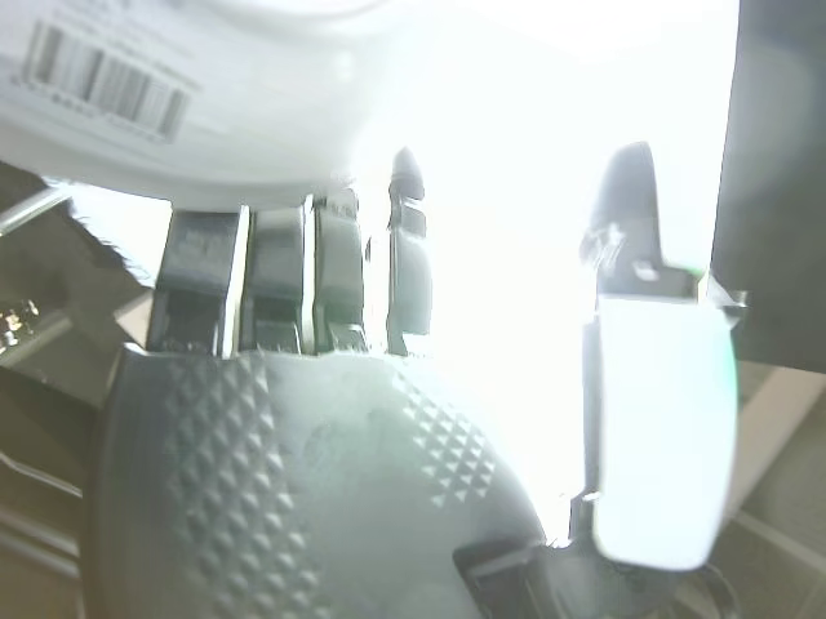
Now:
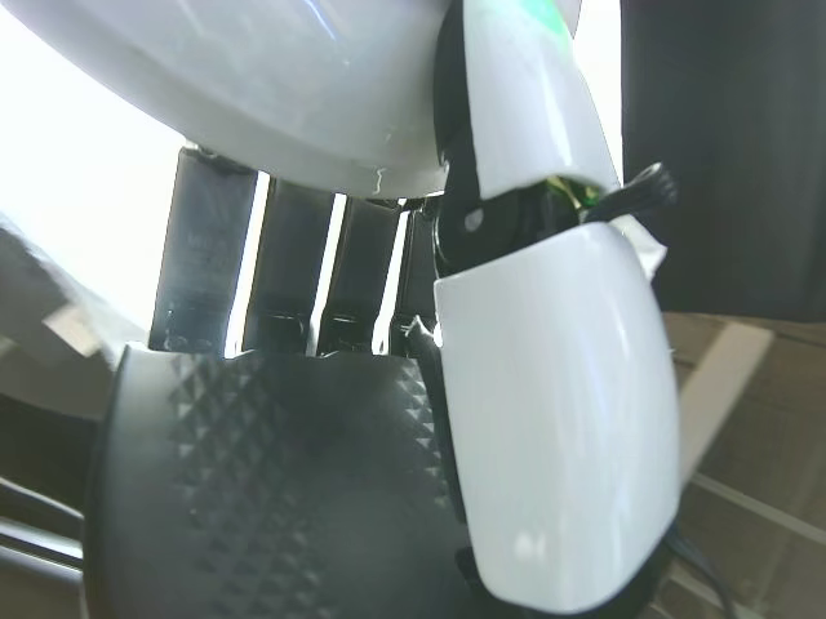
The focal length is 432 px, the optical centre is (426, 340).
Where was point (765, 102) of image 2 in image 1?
out of view
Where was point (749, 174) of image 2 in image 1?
out of view
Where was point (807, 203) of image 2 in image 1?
out of view
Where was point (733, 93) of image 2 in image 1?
out of view
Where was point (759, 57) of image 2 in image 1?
out of view
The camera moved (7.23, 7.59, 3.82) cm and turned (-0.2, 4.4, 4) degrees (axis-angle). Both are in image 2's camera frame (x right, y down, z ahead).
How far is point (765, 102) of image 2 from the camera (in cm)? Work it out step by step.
Same point in image 1: out of view, so can't triangulate
Depth by eye ≈ 61.2 cm
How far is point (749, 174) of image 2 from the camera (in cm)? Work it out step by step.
Same point in image 1: out of view, so can't triangulate
Depth by eye ≈ 68.6 cm
